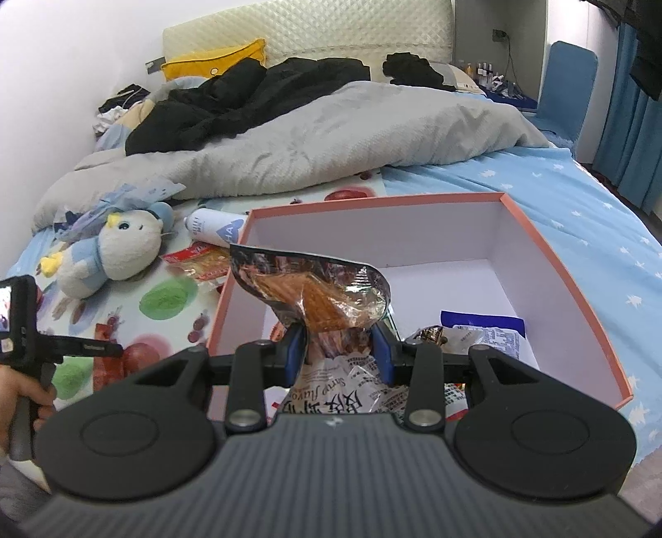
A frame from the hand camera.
I'd like the distance from the camera to the surface at 342,350.
=> 0.134m
how far away is the orange box located at 559,265 from the camera in this shot
=> 0.258m
is the surface at 145,194 behind the surface at 156,27 depth-wise
Return a boolean.
=> false
